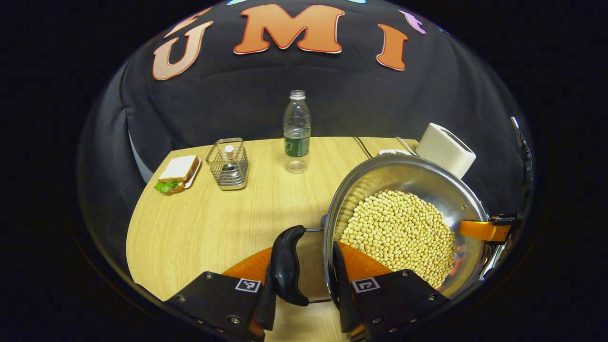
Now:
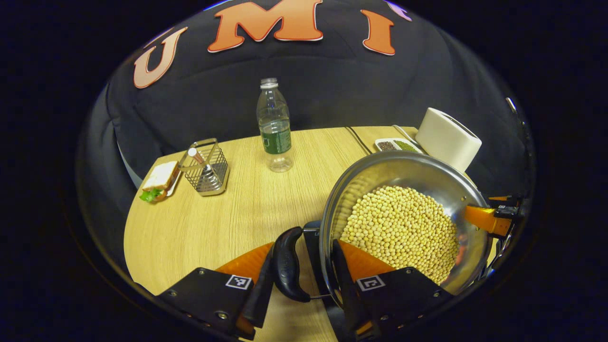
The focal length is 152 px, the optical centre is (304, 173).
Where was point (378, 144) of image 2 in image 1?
[382, 154]
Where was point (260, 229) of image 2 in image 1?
[279, 221]
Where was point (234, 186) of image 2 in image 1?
[254, 183]
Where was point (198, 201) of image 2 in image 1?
[218, 194]
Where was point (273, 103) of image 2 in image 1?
[299, 112]
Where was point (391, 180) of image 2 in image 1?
[393, 184]
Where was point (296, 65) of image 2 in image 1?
[315, 77]
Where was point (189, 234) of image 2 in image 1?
[208, 225]
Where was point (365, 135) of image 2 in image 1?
[371, 145]
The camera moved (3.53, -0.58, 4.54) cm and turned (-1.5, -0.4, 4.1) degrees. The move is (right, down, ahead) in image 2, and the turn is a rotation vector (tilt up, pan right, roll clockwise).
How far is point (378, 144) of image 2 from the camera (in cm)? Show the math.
Same point in image 1: (382, 154)
Lens distortion: too large to triangulate
Estimated depth ≈ 38.5 cm
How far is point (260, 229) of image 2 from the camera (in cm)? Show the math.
Same point in image 1: (279, 221)
Lens distortion: too large to triangulate
Estimated depth ≈ 22.8 cm
